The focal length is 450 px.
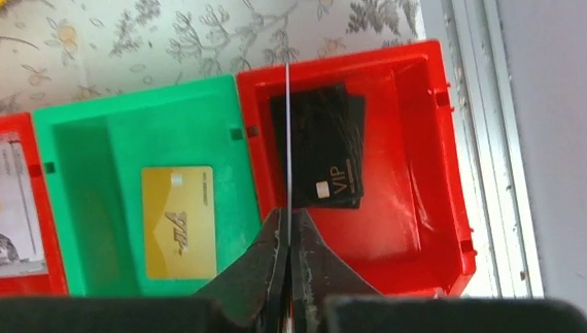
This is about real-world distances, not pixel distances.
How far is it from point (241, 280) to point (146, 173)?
0.270 meters

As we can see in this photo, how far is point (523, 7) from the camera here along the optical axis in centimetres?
30.3

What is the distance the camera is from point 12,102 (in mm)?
333

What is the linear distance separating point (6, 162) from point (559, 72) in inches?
15.18

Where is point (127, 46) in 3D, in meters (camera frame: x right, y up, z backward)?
(-0.124, 0.089, -0.330)

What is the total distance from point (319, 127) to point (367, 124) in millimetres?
37

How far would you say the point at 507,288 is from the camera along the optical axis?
374mm

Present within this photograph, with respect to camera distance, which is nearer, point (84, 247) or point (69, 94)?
point (84, 247)

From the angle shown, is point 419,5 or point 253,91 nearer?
point 253,91

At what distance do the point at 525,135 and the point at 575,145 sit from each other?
0.209ft

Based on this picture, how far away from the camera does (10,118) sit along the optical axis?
0.850 feet

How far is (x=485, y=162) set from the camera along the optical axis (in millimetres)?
366

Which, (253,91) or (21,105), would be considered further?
(21,105)

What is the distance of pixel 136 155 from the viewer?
1.096 feet

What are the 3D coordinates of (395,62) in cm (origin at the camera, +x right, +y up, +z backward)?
(6.1, 6.1, -26.2)

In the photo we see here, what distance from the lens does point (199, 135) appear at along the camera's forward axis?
13.06 inches

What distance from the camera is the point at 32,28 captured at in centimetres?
32.8

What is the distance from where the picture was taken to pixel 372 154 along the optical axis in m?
0.338

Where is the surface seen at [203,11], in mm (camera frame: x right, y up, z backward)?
(-67, 115, -329)

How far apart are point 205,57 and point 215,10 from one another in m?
0.035

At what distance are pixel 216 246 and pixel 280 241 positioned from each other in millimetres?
243
